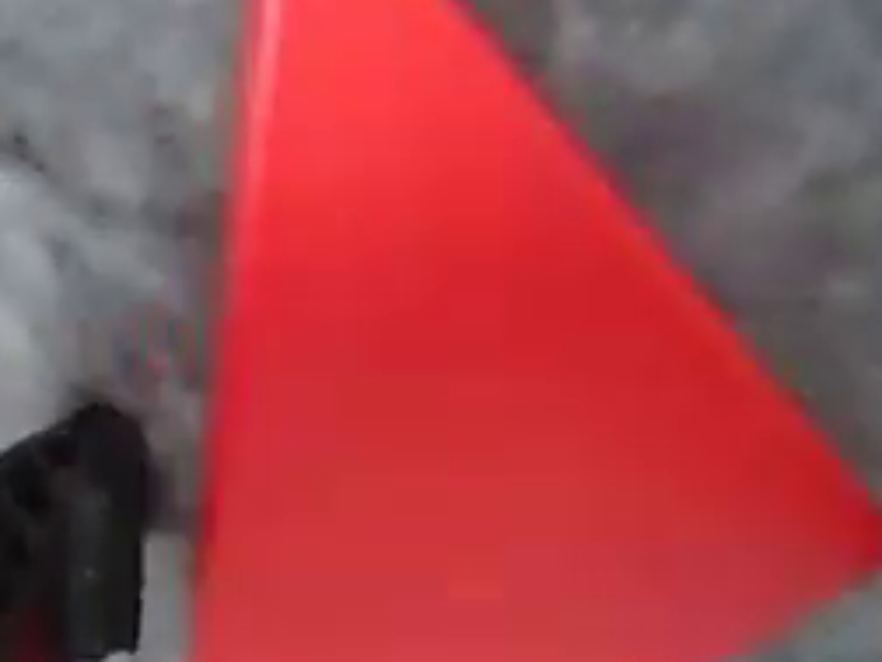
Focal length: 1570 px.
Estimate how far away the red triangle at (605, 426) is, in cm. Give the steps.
Real size: about 4.2 cm
Edges: (212, 392), (829, 446)
Size in the image = sqrt((829 - 212)^2 + (446 - 392)^2) = 619 px
Depth = focal length * real size / size in the image = 1570 * 4.2 / 619 = 10.7 cm
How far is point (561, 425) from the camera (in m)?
0.11
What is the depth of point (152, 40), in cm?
10.2
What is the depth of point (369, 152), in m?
0.10
